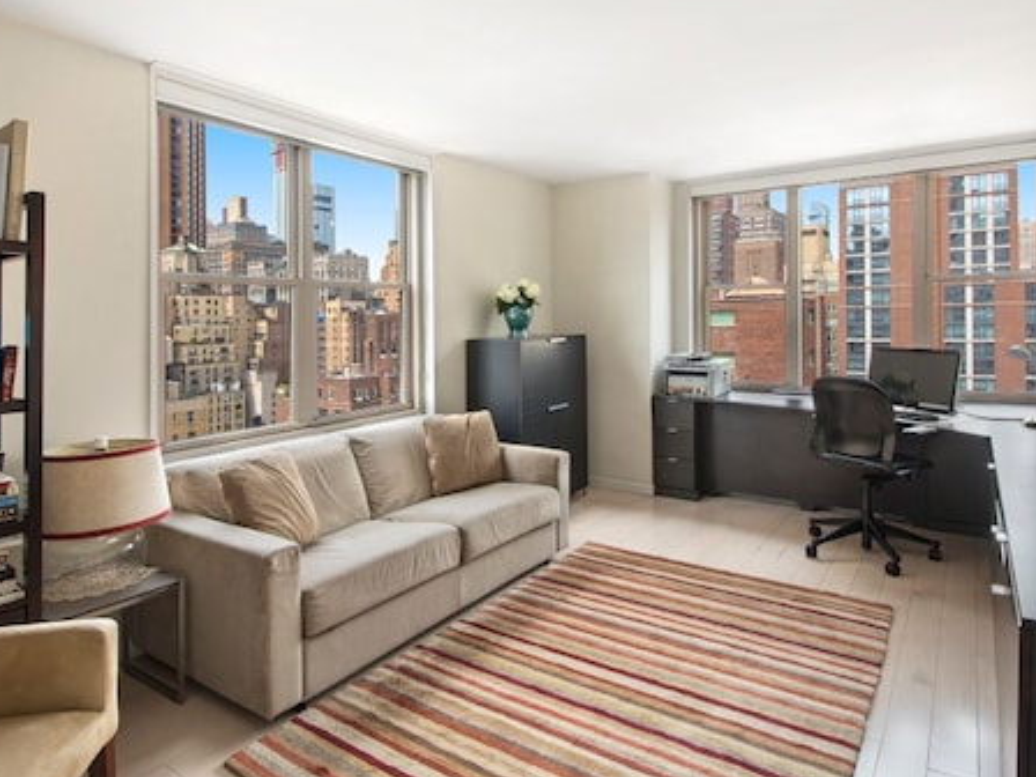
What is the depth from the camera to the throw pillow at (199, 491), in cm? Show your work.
Opposite edges: (167, 471), (231, 521)
True span across the view: about 33.6 cm
Span in the image = sqrt((231 - 167)^2 + (521 - 471)^2) = 81 px
Focal length: about 650 px
Depth = focal length * true span / span in the image = 650 * 33.6 / 81 = 269.6 cm
